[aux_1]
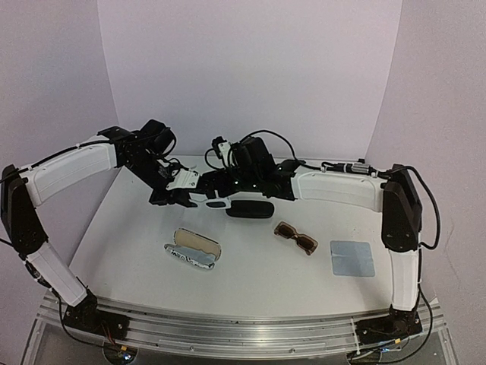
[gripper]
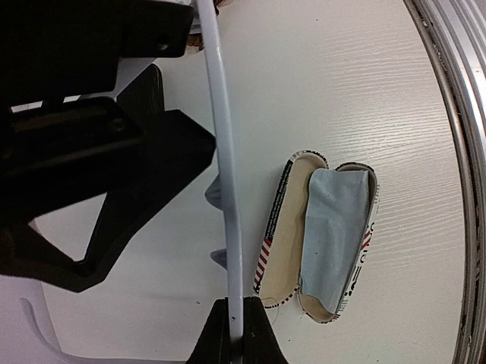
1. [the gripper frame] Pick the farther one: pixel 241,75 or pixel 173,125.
pixel 241,75
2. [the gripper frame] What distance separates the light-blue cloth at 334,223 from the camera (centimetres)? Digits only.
23.6
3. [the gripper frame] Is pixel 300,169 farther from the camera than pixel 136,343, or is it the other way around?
pixel 136,343
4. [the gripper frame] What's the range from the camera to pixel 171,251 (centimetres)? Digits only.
30.9
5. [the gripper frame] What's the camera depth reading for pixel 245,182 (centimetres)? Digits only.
28.6
